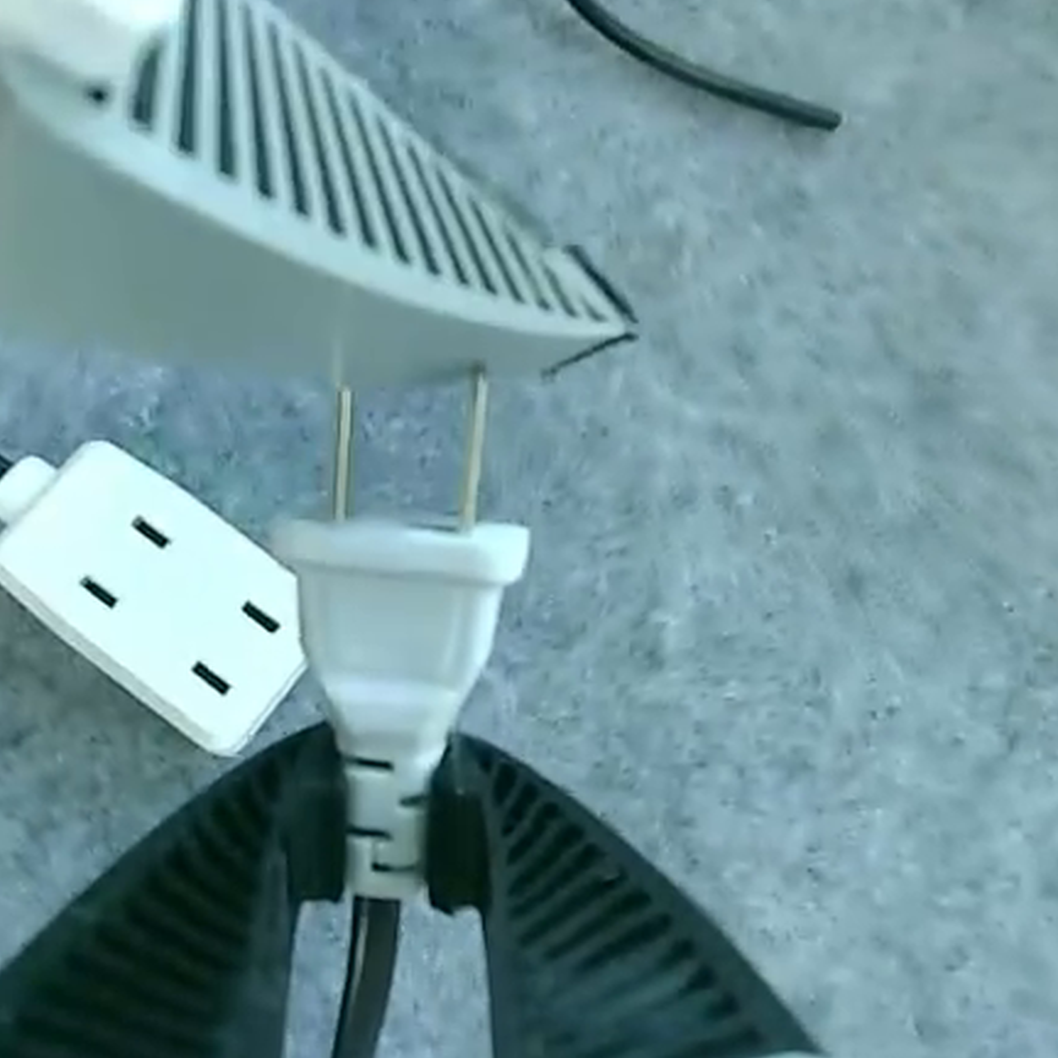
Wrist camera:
### How wide is the white outlet socket from the gripper's point of view? Give it in millimetres. Roughly is fine. Number only.
29

### the counter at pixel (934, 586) vs the white outlet socket, which is further away
counter

### Estimate the true distance between the white two-prong plug at pixel (397, 618) and the white outlet socket at pixel (153, 596). Give it in millimetres. Roughly is fine. Number only.
72

### Where along the depth axis is the white two-prong plug, counting from the camera? Give it in millimetres. Roughly is fine. Number only.
112

### What's the real length of the white outlet socket, longest dimension? Give it in millimetres. Roughly is fine. Number only.
58

